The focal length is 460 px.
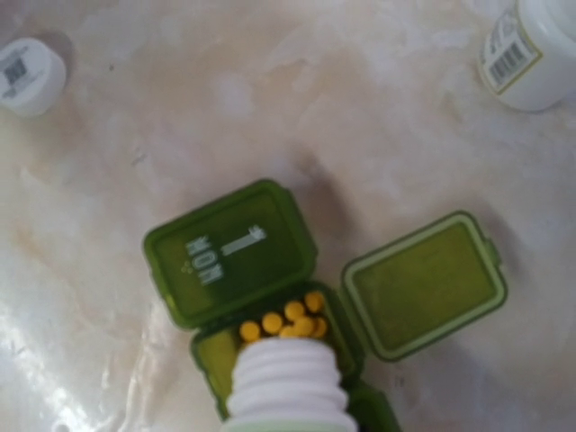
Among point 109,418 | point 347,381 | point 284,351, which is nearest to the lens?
point 284,351

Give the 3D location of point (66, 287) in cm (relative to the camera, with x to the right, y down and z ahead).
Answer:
(-7.0, 2.3, 14.0)

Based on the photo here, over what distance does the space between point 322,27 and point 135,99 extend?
0.069 metres

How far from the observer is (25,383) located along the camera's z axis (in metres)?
0.134

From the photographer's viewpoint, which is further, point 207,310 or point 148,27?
point 148,27

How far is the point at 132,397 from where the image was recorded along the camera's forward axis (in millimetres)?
134

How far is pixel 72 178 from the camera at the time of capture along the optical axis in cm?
14.6

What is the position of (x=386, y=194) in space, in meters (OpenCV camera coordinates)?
(0.033, -0.007, 0.143)

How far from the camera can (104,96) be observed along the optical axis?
0.150 metres

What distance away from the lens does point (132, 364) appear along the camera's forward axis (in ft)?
0.444

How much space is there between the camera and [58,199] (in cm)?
14.5

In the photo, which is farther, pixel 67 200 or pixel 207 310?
pixel 67 200

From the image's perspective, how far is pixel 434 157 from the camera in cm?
14.5

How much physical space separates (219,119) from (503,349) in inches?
4.66

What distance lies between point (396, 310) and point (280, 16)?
107 mm

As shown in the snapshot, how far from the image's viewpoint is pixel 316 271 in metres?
0.140

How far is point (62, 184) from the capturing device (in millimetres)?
145

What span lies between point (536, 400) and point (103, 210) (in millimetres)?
154

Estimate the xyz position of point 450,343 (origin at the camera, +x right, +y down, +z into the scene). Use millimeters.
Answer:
(52, 39, 135)

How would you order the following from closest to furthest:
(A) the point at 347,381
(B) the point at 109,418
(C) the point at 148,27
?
(A) the point at 347,381 < (B) the point at 109,418 < (C) the point at 148,27

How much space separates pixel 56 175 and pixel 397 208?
11.4 cm

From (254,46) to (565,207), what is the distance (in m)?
0.120

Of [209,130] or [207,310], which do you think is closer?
[207,310]
